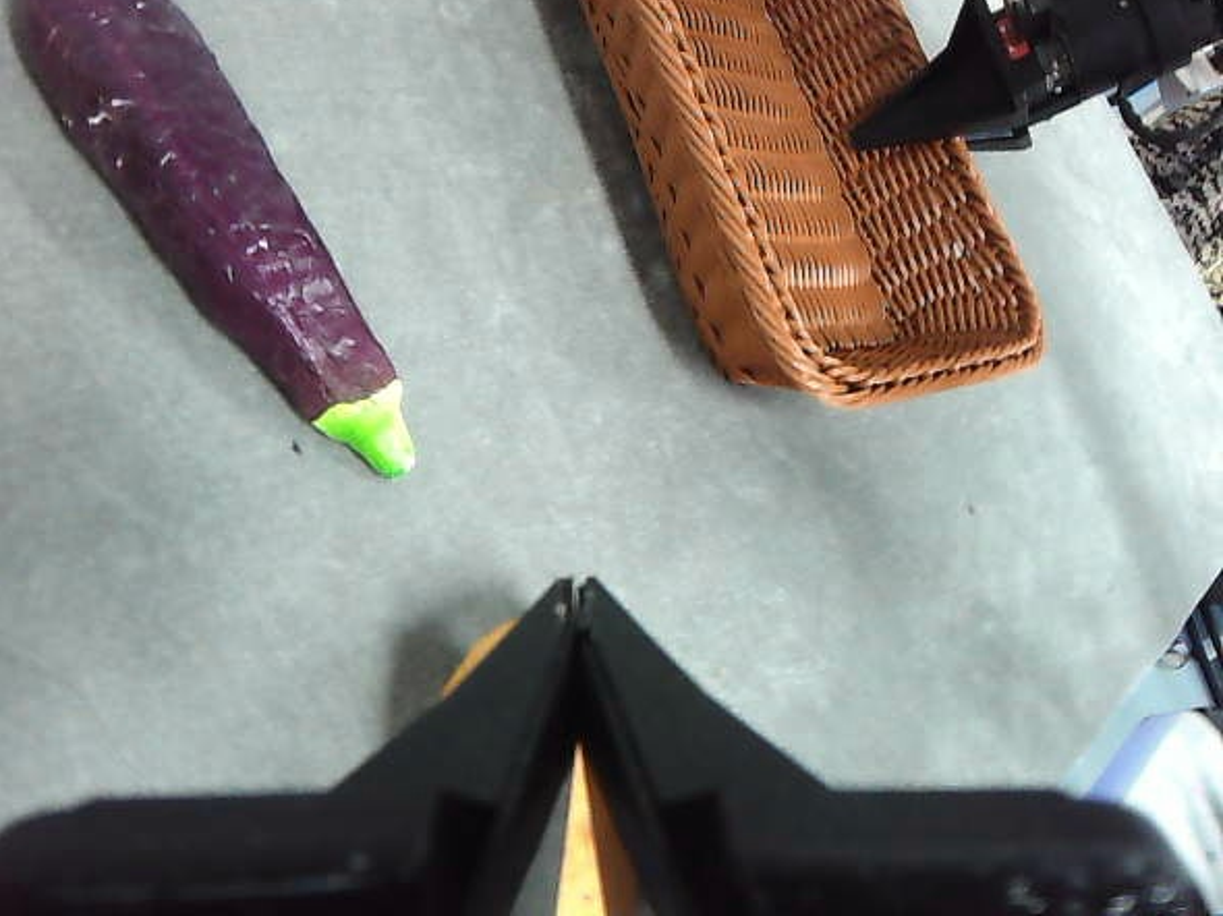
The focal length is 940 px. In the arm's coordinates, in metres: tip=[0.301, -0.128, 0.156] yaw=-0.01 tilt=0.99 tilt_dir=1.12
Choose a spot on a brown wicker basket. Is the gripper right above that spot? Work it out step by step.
Brown wicker basket: pixel (809, 168)
Where the gripper would land: (265, 755)
Gap right in the image: about 0.229 m
Gap up in the image: about 0.305 m
Image right, in the arm's axes = (cos(yaw), sin(yaw)) = (cos(-0.01), sin(-0.01)) = (1.000, -0.010)
Image up, in the arm's axes = (-sin(yaw), cos(yaw)) = (0.010, 1.000)
Move = gap right * image right + gap up * image up = 0.229 * (1.000, -0.010) + 0.305 * (0.010, 1.000) = (0.232, 0.303) m
Goal = tip + move = (0.301, -0.128) + (0.232, 0.303) = (0.533, 0.175) m
Length of the move = sqrt(0.232^2 + 0.303^2) = 0.382 m
Lined up (within 0.02 m)? 0.382 >= 0.02, so no
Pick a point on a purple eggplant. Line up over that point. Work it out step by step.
Purple eggplant: pixel (210, 189)
Where the gripper would land: (265, 755)
Gap right in the image: about -0.047 m
Gap up in the image: about 0.134 m
Image right, in the arm's axes = (cos(yaw), sin(yaw)) = (cos(-0.01), sin(-0.01)) = (1.000, -0.010)
Image up, in the arm's axes = (-sin(yaw), cos(yaw)) = (0.010, 1.000)
Move = gap right * image right + gap up * image up = -0.047 * (1.000, -0.010) + 0.134 * (0.010, 1.000) = (-0.046, 0.134) m
Goal = tip + move = (0.301, -0.128) + (-0.046, 0.134) = (0.255, 0.006) m
Length of the move = sqrt((-0.046)^2 + 0.134^2) = 0.142 m
Already lined up (within 0.02 m)? 0.142 >= 0.02, so no
